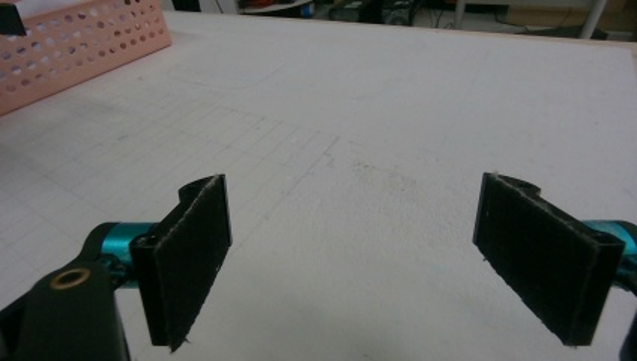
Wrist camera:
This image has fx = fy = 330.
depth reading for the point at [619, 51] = 12.9 in
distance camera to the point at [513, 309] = 5.8 in
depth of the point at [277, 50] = 16.9 in
